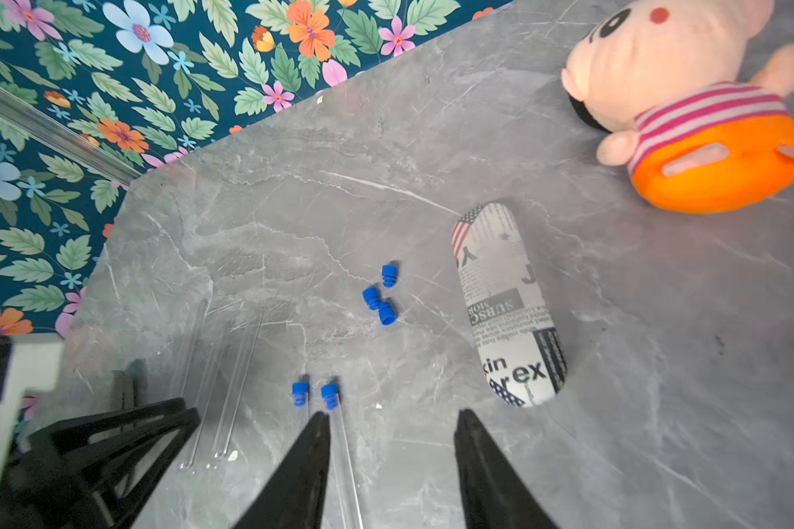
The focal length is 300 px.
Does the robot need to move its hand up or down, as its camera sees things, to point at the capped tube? Down.
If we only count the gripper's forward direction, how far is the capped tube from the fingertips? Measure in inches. About 4.0 in.
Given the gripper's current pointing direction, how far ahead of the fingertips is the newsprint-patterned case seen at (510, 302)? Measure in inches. About 4.9 in.
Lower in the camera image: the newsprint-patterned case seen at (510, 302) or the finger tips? The finger tips.
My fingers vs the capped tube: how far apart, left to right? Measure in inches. Left 1.4 in.
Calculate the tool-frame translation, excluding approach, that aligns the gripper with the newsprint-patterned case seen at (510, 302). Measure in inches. Right 3.7 in, down 1.6 in.
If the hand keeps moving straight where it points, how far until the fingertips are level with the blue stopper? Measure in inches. About 5.8 in.
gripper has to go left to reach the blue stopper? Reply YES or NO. YES.
